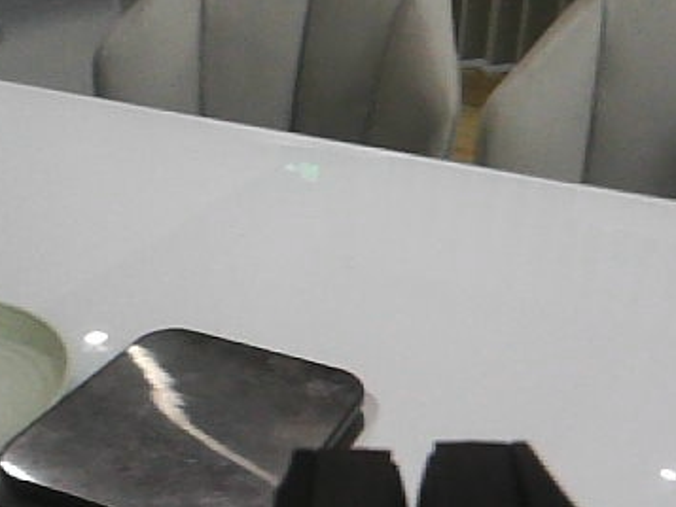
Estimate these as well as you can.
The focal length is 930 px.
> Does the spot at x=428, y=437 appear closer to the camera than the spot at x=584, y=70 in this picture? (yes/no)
Yes.
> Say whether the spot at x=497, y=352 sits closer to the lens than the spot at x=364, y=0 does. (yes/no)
Yes.
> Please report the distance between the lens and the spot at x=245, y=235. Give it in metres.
The camera sees the spot at x=245, y=235 at a depth of 0.756 meters.
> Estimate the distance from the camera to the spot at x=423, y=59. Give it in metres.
The depth of the spot at x=423, y=59 is 1.151 meters.
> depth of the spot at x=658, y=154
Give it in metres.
Along the camera's viewing axis, the spot at x=658, y=154 is 1.147 meters out.
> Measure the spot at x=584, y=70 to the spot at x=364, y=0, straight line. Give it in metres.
In the real scene, the spot at x=584, y=70 and the spot at x=364, y=0 are separated by 0.305 meters, point to point.
